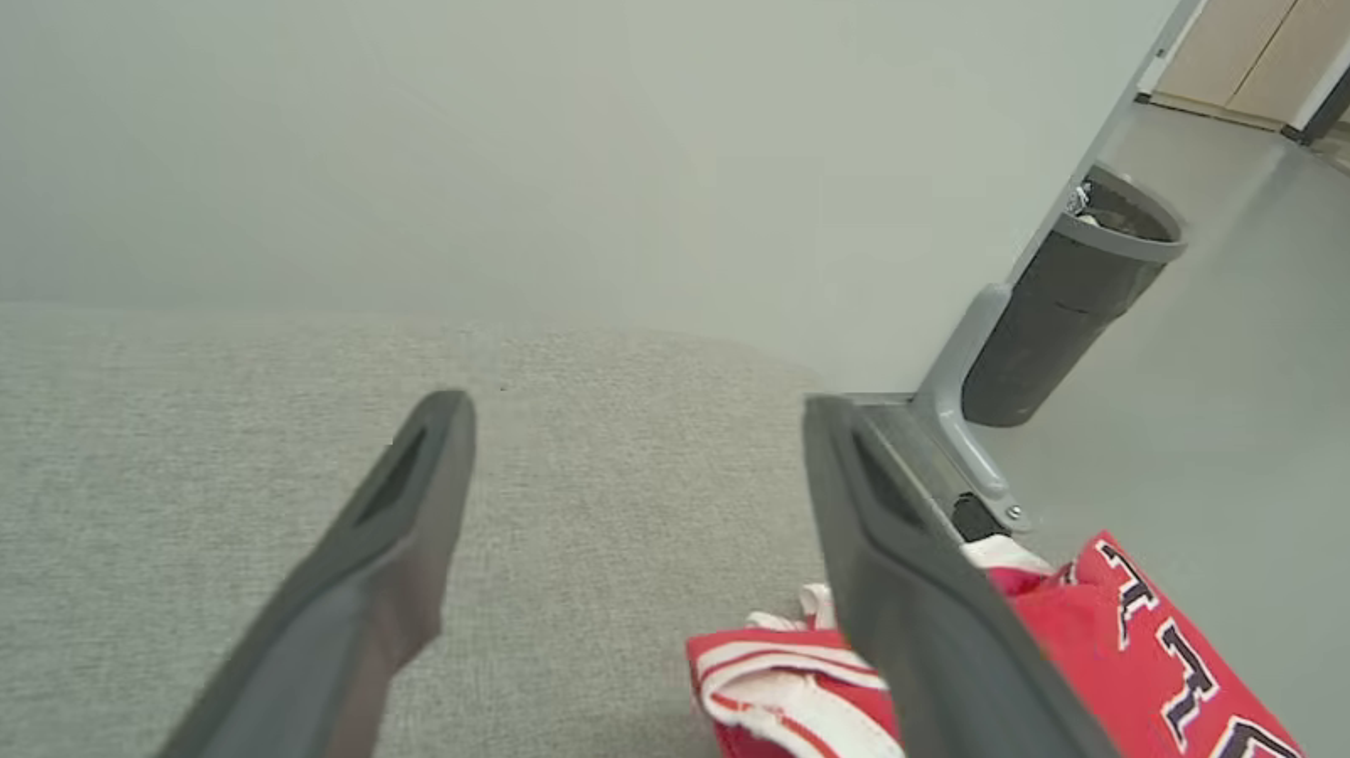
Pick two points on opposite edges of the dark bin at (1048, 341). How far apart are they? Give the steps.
True size ≈ 35.8 cm
Edge pixels: (994, 425), (1148, 192)
Size in pixels = sqrt((1148 - 994)^2 + (425 - 192)^2) = 279 px
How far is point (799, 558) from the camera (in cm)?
32.3
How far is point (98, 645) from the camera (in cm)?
21.6
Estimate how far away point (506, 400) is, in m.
0.348
